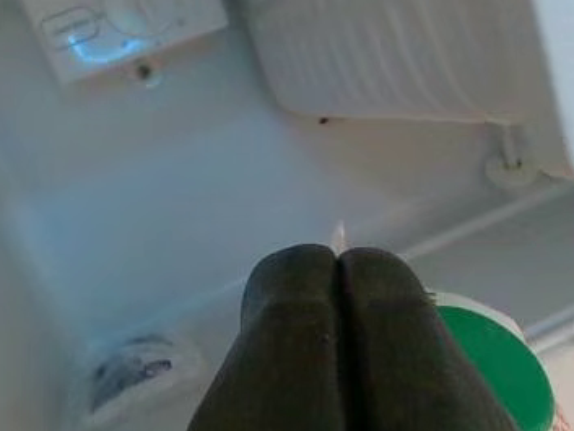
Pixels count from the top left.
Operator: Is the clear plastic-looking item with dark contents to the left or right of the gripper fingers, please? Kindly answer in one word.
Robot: Left
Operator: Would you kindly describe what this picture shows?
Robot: A dark two-fingered gripper reaches into a pale interior that looks like a refrigerator, with a control panel at the upper left and a few items at the bottom.
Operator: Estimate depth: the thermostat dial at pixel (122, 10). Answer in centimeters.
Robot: Around 29.0 centimetres
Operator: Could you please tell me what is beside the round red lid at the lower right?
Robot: The round lid at the lower right is actually green, and the dark gripper fingers are beside it.
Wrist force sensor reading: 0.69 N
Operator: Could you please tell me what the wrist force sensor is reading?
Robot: The wrist force sensor is reading 0.69 N.
